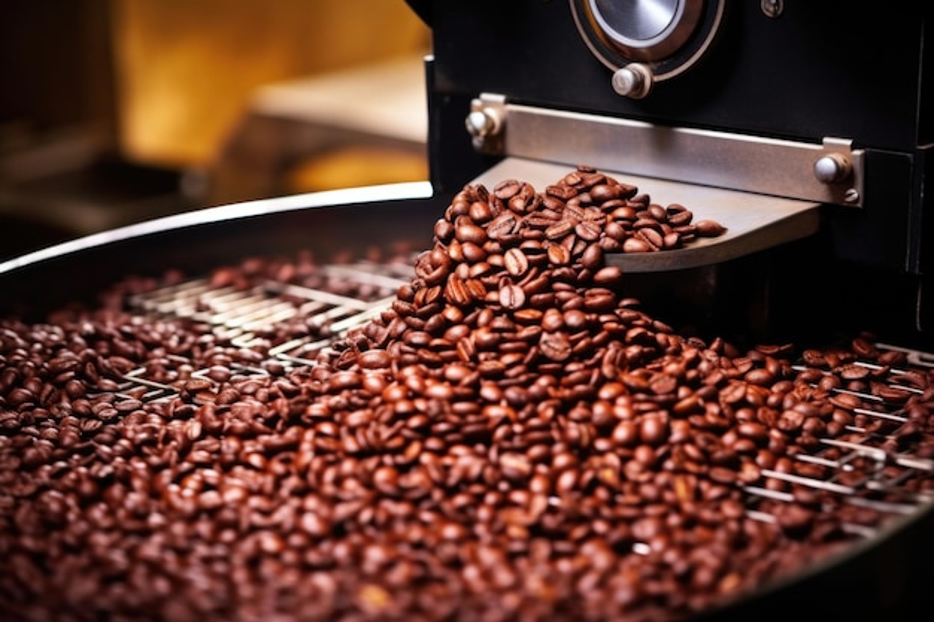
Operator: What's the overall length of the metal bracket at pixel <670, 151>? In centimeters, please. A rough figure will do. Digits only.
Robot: 16
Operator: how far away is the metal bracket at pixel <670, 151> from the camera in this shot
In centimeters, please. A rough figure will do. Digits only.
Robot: 79
